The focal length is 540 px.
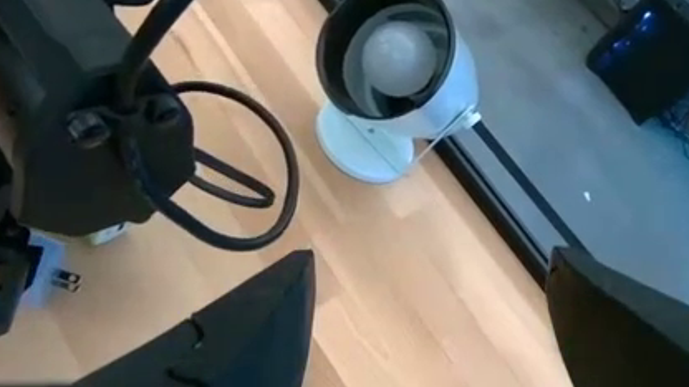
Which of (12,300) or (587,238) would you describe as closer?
(12,300)

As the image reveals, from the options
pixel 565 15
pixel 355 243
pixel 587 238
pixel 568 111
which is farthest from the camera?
pixel 565 15

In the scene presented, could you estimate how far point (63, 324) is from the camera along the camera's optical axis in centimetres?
34.9

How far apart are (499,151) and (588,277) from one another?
205.7cm

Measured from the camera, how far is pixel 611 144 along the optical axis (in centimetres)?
243.9

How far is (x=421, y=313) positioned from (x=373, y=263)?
0.194 ft

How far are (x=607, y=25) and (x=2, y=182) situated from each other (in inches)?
137.28

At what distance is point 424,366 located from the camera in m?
0.434

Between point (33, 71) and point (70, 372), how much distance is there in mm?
228

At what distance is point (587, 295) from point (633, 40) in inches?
118.06

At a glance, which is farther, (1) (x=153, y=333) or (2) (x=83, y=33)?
(1) (x=153, y=333)

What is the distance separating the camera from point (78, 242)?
37.8 centimetres

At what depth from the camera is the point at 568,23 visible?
2.953 m

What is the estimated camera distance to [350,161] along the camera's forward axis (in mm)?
509

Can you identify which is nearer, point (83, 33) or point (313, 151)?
point (83, 33)

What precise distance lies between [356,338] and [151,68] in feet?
0.965

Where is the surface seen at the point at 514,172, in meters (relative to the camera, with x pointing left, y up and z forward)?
(-0.656, 0.080, 2.027)

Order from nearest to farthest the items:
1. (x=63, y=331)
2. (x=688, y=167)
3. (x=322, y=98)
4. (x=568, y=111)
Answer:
(x=63, y=331)
(x=322, y=98)
(x=568, y=111)
(x=688, y=167)

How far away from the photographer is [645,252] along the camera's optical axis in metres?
2.111

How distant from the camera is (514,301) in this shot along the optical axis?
51.0cm

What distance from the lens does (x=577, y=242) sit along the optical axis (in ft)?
6.433

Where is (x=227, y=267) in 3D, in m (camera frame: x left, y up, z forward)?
(0.086, -0.055, 0.412)

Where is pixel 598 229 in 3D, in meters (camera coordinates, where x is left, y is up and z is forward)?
(-1.009, -0.142, 2.058)
